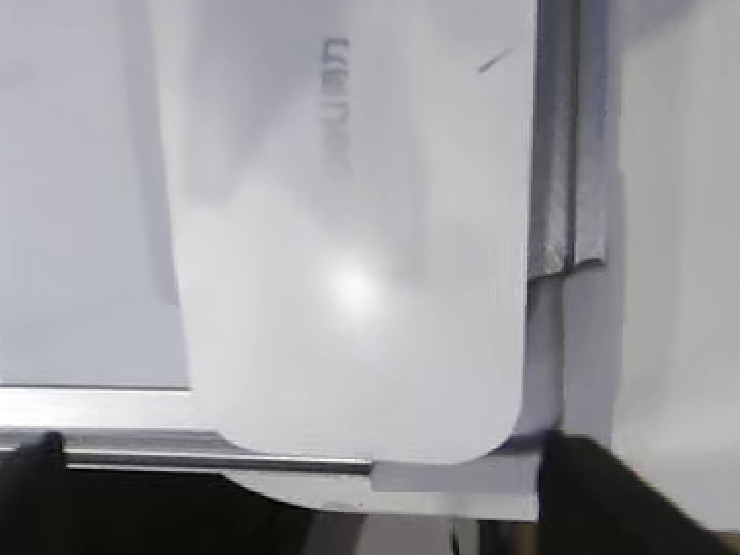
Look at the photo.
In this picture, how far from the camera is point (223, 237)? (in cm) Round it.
roughly 16 cm

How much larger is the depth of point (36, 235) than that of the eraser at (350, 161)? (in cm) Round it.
roughly 5 cm

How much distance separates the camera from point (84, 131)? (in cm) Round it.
roughly 20 cm

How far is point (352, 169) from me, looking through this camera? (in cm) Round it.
roughly 16 cm

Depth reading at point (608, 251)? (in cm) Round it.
roughly 18 cm

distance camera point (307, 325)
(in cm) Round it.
roughly 17 cm

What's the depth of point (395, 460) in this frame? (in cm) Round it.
roughly 18 cm

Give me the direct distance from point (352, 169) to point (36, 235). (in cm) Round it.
roughly 9 cm

